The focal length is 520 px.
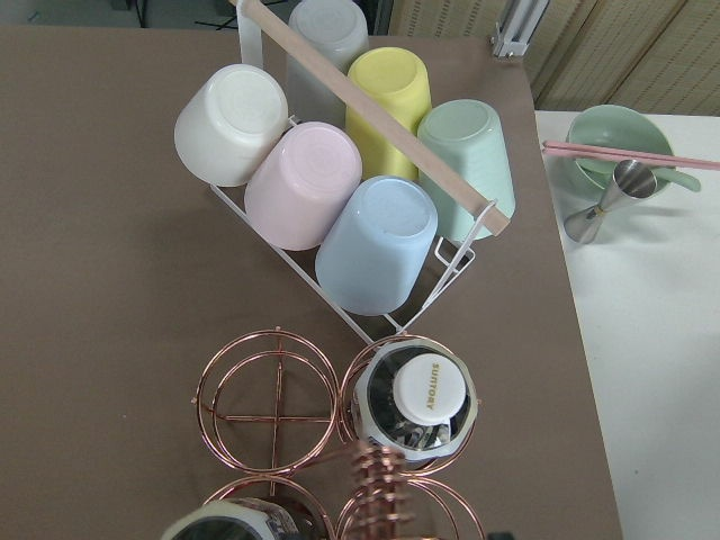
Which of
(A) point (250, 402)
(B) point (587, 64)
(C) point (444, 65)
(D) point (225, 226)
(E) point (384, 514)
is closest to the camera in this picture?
(E) point (384, 514)

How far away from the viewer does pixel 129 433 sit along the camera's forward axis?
0.419 m

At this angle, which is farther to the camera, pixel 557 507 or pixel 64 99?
pixel 64 99

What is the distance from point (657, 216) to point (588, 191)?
11.2 centimetres

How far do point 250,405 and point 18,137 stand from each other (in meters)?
0.325

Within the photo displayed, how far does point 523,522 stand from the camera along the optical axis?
434 millimetres

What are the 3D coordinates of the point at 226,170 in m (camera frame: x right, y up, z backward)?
(-0.098, 0.076, -0.385)

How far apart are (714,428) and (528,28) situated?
48.2 centimetres

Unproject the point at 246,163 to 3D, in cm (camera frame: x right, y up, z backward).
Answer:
(-8.2, 7.9, -37.8)

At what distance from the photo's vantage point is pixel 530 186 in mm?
524

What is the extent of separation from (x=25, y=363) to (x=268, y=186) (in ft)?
0.836

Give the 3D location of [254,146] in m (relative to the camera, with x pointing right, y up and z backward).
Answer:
(-0.074, 0.088, -0.365)

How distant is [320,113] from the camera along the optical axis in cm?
45.8

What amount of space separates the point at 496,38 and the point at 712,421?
48.5 cm

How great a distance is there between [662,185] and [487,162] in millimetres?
356

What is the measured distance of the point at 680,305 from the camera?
24.35 inches

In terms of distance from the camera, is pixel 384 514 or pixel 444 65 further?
pixel 444 65

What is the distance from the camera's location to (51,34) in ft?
1.677

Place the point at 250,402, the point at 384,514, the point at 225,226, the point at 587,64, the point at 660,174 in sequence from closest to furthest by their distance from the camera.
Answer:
the point at 384,514
the point at 250,402
the point at 225,226
the point at 660,174
the point at 587,64

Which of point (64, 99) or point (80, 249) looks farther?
point (64, 99)

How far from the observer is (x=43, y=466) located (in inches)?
15.93

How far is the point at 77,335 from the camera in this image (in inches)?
17.14

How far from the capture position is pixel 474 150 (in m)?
0.360
